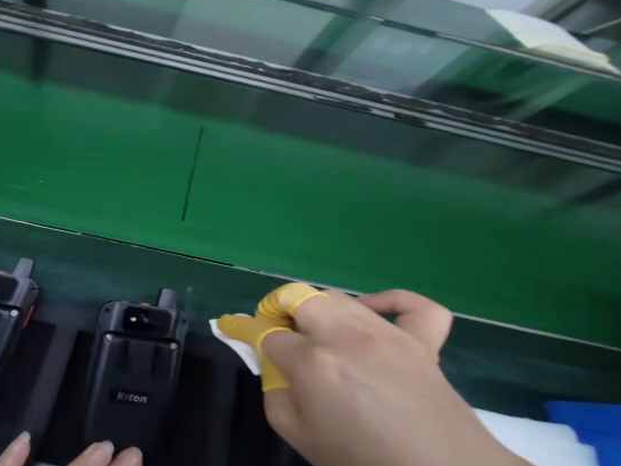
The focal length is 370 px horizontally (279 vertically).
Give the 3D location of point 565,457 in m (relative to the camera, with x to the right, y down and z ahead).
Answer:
(0.167, 0.224, 0.426)

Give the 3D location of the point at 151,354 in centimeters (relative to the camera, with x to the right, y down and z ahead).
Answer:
(-9.1, 10.5, 22.5)

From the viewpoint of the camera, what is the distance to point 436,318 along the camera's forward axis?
22.2 cm

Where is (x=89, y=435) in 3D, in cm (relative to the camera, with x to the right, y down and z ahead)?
(-11.9, 16.3, 19.6)

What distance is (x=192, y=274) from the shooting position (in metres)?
0.334

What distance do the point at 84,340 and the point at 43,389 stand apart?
46mm

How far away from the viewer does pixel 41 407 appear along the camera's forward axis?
0.188 meters

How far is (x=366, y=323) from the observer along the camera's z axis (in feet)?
0.669

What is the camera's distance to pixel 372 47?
2.307 metres

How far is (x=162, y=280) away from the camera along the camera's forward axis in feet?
1.018

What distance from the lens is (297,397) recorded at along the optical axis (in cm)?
17.6

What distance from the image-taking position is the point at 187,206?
0.389 metres

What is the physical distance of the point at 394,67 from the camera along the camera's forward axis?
2217mm
